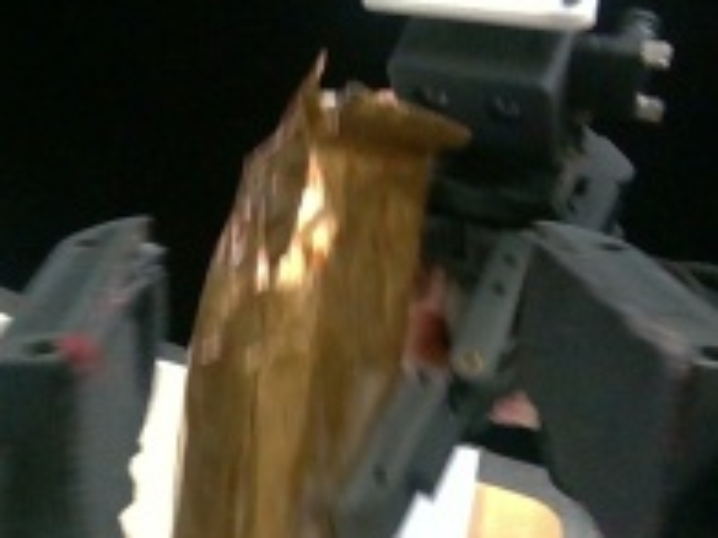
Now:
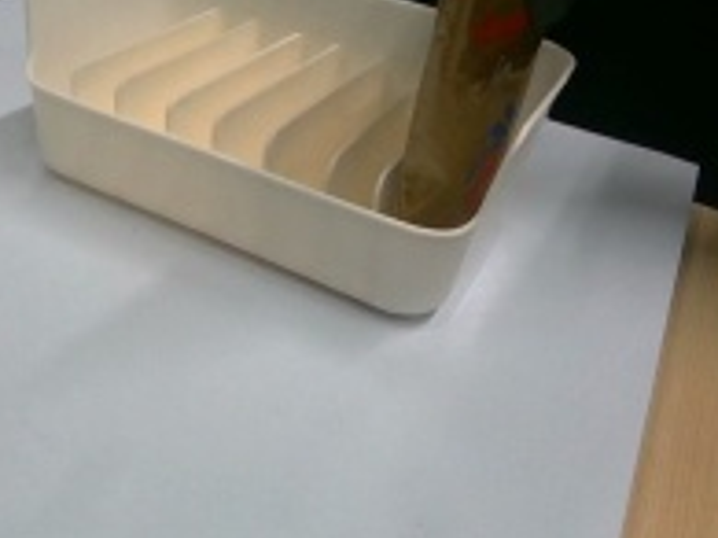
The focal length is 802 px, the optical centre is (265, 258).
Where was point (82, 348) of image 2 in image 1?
out of view
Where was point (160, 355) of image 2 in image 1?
out of view
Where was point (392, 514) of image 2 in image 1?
out of view
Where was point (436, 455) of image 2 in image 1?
out of view
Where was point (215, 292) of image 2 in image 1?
out of view
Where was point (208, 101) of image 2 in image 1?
out of view
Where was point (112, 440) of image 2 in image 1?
out of view
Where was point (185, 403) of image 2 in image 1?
out of view
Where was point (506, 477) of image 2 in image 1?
out of view
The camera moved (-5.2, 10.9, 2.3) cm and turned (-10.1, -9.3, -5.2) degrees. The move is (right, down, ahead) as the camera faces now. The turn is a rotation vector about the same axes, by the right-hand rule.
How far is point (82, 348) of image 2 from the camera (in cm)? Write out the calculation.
Match in image 1: out of view, so can't triangulate
Depth ~ 30.5 cm
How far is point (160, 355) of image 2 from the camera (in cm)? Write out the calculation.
Match in image 1: out of view, so can't triangulate
Depth ~ 30.6 cm
